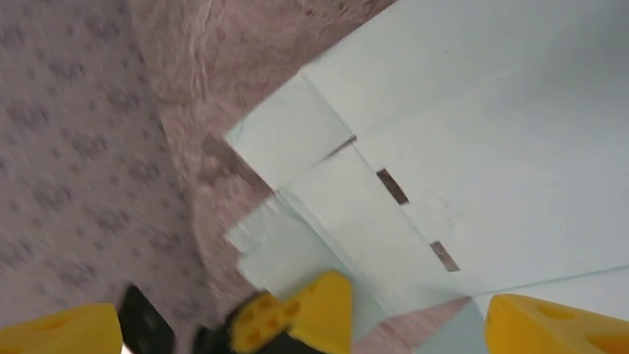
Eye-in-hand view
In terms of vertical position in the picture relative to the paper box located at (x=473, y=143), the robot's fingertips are further down.
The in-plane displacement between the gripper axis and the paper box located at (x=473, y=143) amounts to 6.4 centimeters right and 1.5 centimeters up.
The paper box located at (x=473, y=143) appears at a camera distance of 15.0 centimeters.
